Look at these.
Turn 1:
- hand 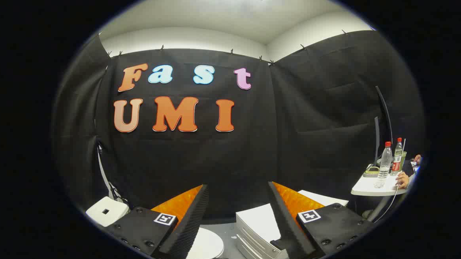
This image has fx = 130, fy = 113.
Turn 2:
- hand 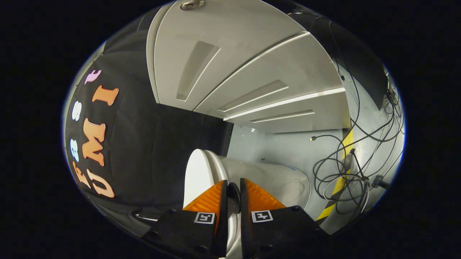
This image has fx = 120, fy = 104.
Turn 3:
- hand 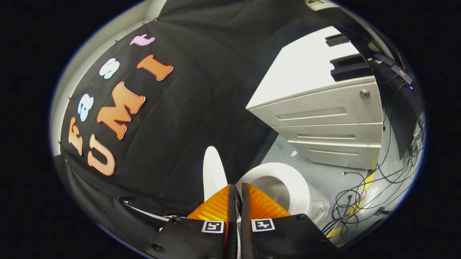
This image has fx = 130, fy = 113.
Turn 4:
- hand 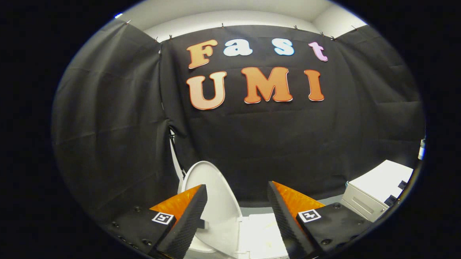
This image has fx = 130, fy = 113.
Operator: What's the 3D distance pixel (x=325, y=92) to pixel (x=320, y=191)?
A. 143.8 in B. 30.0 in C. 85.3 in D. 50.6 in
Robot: D
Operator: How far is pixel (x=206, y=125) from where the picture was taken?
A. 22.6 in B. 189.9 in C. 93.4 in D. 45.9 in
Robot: D
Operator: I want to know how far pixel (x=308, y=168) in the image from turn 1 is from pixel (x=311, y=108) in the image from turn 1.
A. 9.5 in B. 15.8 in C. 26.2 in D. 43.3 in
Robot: C
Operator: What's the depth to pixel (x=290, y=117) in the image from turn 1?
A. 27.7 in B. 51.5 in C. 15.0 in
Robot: B
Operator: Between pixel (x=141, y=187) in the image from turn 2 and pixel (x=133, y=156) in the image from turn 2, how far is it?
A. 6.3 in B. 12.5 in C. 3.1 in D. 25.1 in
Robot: B
